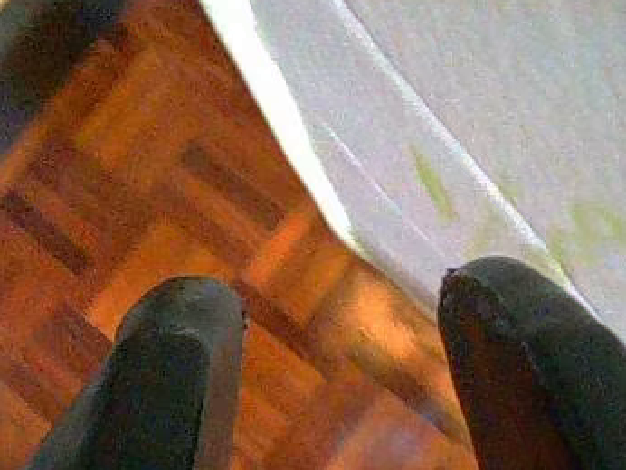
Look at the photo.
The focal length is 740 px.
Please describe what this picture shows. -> Two dark gripper fingers are seen above a reddish-brown parquet floor, beside a pale, fabric-like object with a raised seam and faint yellowish-green marks.
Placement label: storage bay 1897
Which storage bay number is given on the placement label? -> The placement label gives storage bay 1897.
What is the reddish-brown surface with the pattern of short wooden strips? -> It is a parquet floor.
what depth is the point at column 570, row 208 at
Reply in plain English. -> From where the picture was taken, the point at column 570, row 208 is about 20.2 cm away.
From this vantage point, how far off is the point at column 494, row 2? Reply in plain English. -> In camera coordinates, the point at column 494, row 2 has a depth of 14.8 cm.
